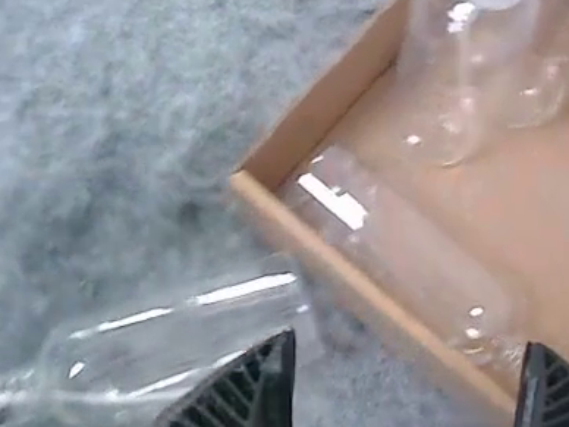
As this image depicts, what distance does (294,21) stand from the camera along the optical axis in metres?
0.366

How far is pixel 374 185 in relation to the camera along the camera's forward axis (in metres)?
0.336

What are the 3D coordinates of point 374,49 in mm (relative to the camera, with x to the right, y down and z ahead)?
(44, -79, 320)

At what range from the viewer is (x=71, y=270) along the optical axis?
0.315 m

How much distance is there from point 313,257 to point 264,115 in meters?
0.099

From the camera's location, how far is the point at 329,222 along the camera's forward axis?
1.079 ft

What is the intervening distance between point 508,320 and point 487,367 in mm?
26

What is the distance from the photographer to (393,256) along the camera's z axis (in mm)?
322

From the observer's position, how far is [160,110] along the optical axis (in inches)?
13.59

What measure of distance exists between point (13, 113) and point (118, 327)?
0.391 feet

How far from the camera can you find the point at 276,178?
0.328 metres

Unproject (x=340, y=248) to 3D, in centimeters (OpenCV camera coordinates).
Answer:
(2.7, 1.7, 32.3)

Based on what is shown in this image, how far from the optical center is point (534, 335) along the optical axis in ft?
1.007

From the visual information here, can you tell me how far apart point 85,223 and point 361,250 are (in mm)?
129

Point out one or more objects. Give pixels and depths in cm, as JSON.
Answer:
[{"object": "leaning bottle", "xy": [169, 341], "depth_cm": 30.5}]
